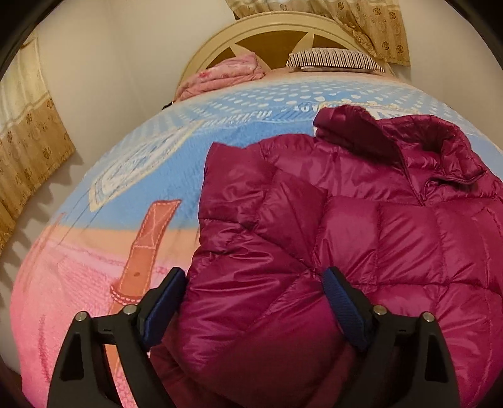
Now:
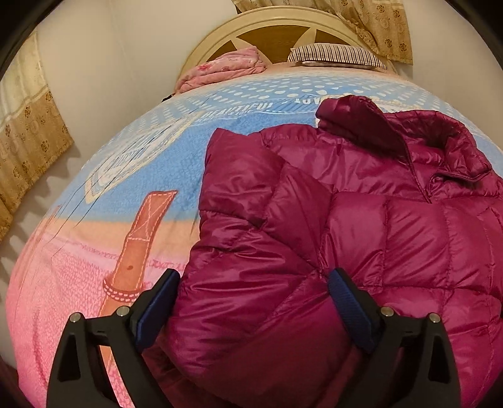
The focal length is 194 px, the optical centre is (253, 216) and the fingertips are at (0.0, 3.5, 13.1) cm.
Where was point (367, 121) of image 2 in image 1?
[361, 130]
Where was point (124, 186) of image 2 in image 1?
[128, 195]
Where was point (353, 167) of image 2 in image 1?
[349, 174]
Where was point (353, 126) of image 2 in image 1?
[349, 135]
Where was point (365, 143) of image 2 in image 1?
[360, 151]
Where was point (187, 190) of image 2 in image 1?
[190, 199]
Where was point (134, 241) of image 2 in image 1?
[140, 249]
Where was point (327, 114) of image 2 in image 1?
[324, 123]
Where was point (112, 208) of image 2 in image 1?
[117, 216]
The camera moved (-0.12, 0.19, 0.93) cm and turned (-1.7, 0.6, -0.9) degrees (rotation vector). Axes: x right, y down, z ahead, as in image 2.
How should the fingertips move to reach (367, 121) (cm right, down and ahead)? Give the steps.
Same point in image 1: (361, 130)
Lens distortion: too large to triangulate
Estimated depth ~ 14.0 cm
Right of the camera ~ 10.5 cm
Down from the camera ~ -8.8 cm
From the fingertips = (right, down, depth) - fingertips = (10.5, -8.8, 14.0) - (0.0, 3.5, 13.1) = (10.5, -12.3, 0.9) cm
Is that point where the fingertips would close? no
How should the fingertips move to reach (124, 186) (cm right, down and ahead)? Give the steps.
Same point in image 1: (128, 195)
Lens distortion: too large to triangulate
Estimated depth ~ 26.7 cm
Right of the camera ~ -21.4 cm
Down from the camera ~ -5.0 cm
From the fingertips = (right, down, depth) - fingertips = (-21.4, -5.0, 26.7) - (0.0, 3.5, 13.1) = (-21.4, -8.5, 13.6) cm
Is that point where the fingertips would close? no
